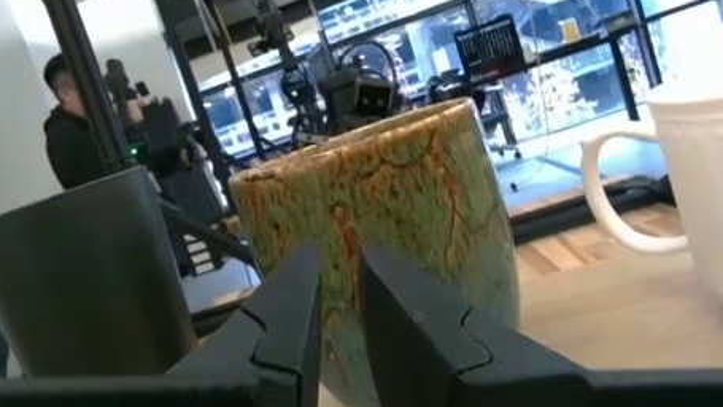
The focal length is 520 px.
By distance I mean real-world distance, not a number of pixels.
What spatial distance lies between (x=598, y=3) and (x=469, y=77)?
124.9 centimetres

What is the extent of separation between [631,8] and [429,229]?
528.6cm

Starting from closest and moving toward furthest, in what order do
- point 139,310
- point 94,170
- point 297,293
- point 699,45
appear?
point 297,293
point 139,310
point 94,170
point 699,45

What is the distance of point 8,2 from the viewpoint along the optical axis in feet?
10.97

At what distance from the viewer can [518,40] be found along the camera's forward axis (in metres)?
4.70

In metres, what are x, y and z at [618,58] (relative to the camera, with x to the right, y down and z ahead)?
(2.243, -1.284, 4.757)

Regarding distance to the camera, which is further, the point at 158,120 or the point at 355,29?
the point at 355,29

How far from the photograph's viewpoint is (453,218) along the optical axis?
0.586 feet

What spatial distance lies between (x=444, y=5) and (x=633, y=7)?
1.59 meters

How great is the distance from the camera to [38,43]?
351.1 cm

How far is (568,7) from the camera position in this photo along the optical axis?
4672 millimetres

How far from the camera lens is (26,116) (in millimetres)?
3489

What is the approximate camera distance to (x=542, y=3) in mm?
4669

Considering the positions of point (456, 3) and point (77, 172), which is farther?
point (456, 3)

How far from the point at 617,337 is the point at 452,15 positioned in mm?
4809

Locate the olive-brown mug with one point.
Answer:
[383,242]

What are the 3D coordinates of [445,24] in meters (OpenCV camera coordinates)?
(0.741, -1.602, 4.674)

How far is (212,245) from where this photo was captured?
809mm
